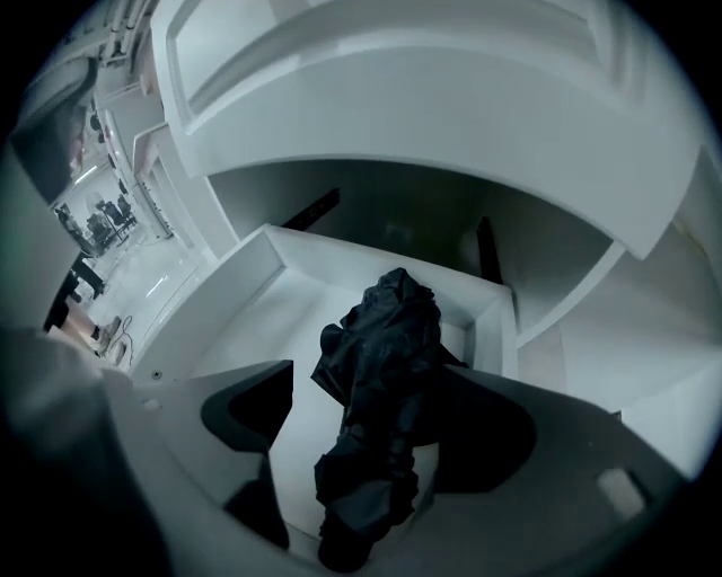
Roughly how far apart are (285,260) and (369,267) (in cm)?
14.6

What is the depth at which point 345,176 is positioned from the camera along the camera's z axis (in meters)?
0.390

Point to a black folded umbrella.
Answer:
[379,383]

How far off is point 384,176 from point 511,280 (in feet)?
1.242

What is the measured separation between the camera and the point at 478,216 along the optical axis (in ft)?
1.057

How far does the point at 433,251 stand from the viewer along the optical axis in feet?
1.551

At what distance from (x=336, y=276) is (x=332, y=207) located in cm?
24.9

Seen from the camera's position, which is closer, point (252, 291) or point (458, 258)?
point (252, 291)

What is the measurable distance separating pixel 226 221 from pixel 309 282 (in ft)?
0.492

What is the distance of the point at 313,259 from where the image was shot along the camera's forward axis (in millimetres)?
225

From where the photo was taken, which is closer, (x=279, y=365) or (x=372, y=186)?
(x=279, y=365)

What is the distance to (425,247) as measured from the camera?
0.482m

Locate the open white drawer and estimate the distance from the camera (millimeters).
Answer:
(243, 286), 216 millimeters

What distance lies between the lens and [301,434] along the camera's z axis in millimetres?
135

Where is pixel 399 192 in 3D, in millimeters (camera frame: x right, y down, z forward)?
(103, -241, 410)

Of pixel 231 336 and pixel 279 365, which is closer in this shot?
pixel 279 365

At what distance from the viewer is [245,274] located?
0.214 metres

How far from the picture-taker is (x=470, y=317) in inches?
6.75

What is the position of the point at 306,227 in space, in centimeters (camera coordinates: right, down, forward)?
(-11.5, -12.0, 34.1)
